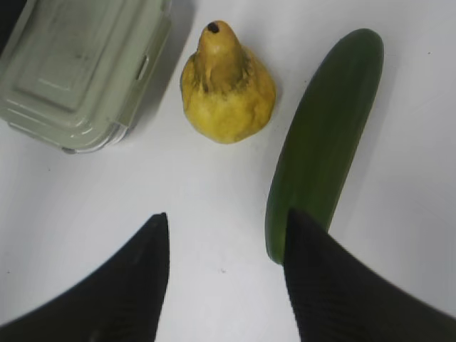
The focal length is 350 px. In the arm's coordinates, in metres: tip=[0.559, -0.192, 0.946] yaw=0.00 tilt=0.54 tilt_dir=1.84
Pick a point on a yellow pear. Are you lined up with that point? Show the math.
Yellow pear: at (228, 93)
Going straight down, the gripper lands at: (254, 208)
Error right in the image ≈ -0.012 m
Error up in the image ≈ 0.076 m
Image right, in the arm's axes = (cos(yaw), sin(yaw)) = (cos(0.00), sin(0.00)) = (1.000, 0.000)
Image up, in the arm's axes = (-sin(yaw), cos(yaw)) = (0.000, 1.000)
Move = error right × image right + error up × image up = -0.012 × (1.000, 0.000) + 0.076 × (0.000, 1.000) = (-0.012, 0.076) m
Target = tip + move = (0.559, -0.192) + (-0.012, 0.076) = (0.547, -0.116) m
Length of the move = √((-0.012)² + 0.076²) = 0.077 m
Lined up (within 0.02 m)? 0.077 ≥ 0.02, so no
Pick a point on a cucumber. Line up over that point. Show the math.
Cucumber: at (328, 136)
Going straight down, the gripper lands at: (254, 208)
Error right in the image ≈ 0.052 m
Error up in the image ≈ 0.049 m
Image right, in the arm's axes = (cos(yaw), sin(yaw)) = (cos(0.00), sin(0.00)) = (1.000, 0.000)
Image up, in the arm's axes = (-sin(yaw), cos(yaw)) = (0.000, 1.000)
Move = error right × image right + error up × image up = 0.052 × (1.000, 0.000) + 0.049 × (0.000, 1.000) = (0.052, 0.049) m
Target = tip + move = (0.559, -0.192) + (0.052, 0.049) = (0.611, -0.143) m
Length of the move = √(0.052² + 0.049²) = 0.071 m
Already lined up (within 0.02 m)? 0.071 ≥ 0.02, so no
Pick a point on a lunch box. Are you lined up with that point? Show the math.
Lunch box: at (79, 64)
Going straight down, the gripper lands at: (254, 208)
Error right in the image ≈ -0.120 m
Error up in the image ≈ 0.104 m
Image right, in the arm's axes = (cos(yaw), sin(yaw)) = (cos(0.00), sin(0.00)) = (1.000, 0.000)
Image up, in the arm's axes = (-sin(yaw), cos(yaw)) = (0.000, 1.000)
Move = error right × image right + error up × image up = -0.120 × (1.000, 0.000) + 0.104 × (0.000, 1.000) = (-0.120, 0.104) m
Target = tip + move = (0.559, -0.192) + (-0.120, 0.104) = (0.439, -0.088) m
Length of the move = √((-0.120)² + 0.104²) = 0.159 m
Lined up (within 0.02 m)? 0.159 ≥ 0.02, so no
